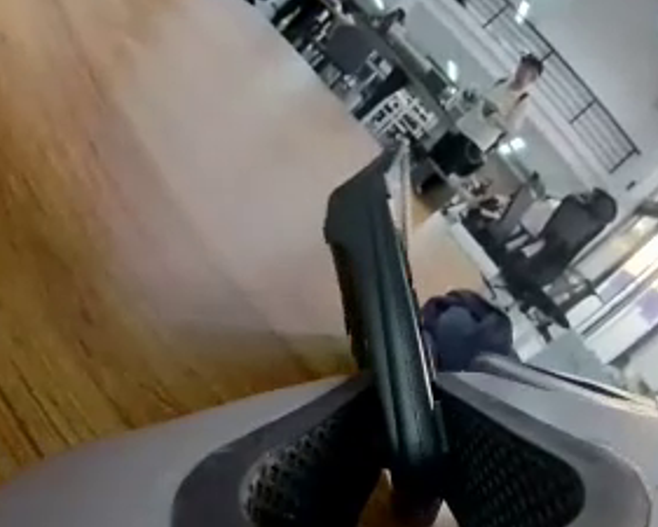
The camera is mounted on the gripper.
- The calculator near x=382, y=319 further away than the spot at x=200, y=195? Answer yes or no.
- No
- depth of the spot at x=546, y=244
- 194.0 centimetres
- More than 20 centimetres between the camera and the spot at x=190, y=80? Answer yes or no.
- Yes
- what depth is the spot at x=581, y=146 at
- 479.4 centimetres
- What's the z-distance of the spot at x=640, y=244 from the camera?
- 366.7 centimetres
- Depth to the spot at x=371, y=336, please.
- 10.2 centimetres
